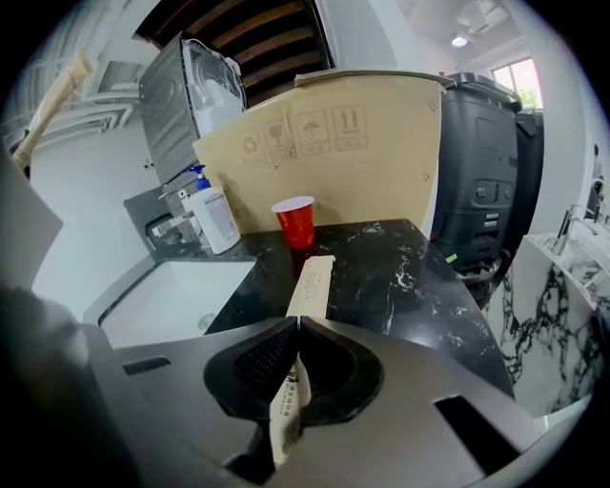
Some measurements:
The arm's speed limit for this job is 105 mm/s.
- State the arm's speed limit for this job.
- 105 mm/s
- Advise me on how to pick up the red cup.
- Grip it gently around its sides so that the thin wall isn't crushed, and keep it upright.
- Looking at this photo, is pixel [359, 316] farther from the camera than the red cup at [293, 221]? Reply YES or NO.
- NO.
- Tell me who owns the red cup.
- Can't tell from the photo.
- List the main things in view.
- A red cup, a white pump bottle, a large cardboard sheet or box, a sink, a black marbled counter, a dark grey bin-like container and a long paper strip or wrapper in the gripper.
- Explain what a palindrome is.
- A palindrome is a word or phrase that reads the same forwards and backwards, such as "level".
